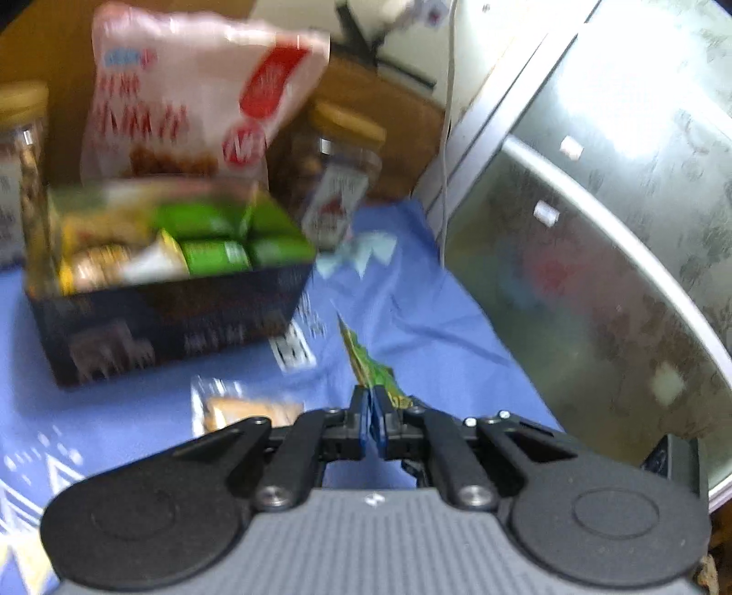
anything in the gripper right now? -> Yes, there's a thin green item between the fingertips.
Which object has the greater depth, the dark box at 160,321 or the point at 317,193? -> the point at 317,193
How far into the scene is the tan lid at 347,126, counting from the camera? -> 31.3 cm
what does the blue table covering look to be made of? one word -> Fabric
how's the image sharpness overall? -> It's a bit soft and blurry, especially in the background.
